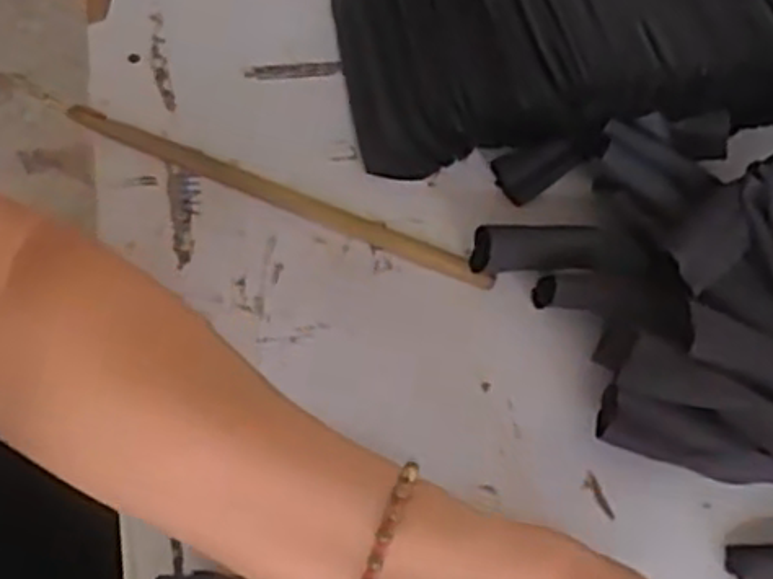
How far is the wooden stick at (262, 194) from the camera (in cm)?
58.4
